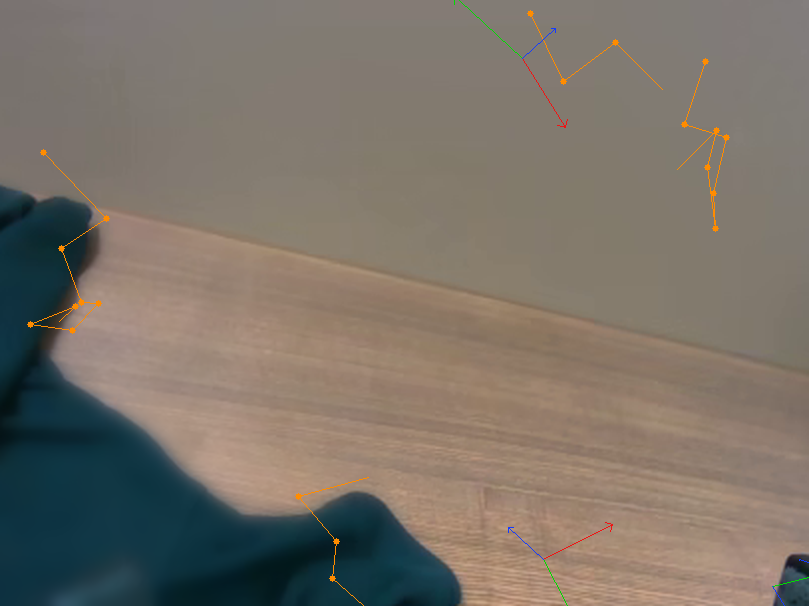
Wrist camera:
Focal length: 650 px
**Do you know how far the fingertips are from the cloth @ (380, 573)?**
21 centimetres

